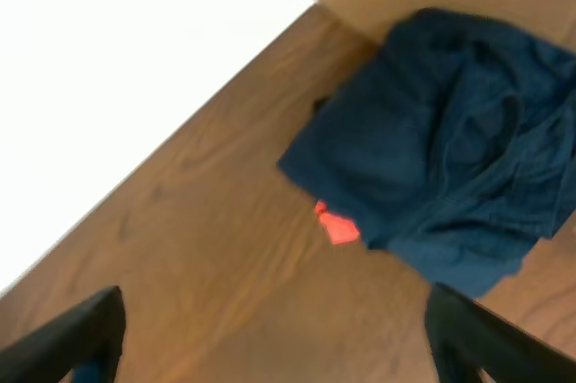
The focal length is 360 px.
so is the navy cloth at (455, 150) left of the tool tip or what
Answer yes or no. No.
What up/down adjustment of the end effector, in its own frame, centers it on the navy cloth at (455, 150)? Down: 2.3 inches.
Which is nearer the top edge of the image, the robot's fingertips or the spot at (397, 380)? The robot's fingertips.
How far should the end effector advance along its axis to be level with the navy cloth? About 11.5 inches.
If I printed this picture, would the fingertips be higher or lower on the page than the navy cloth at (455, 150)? Lower.
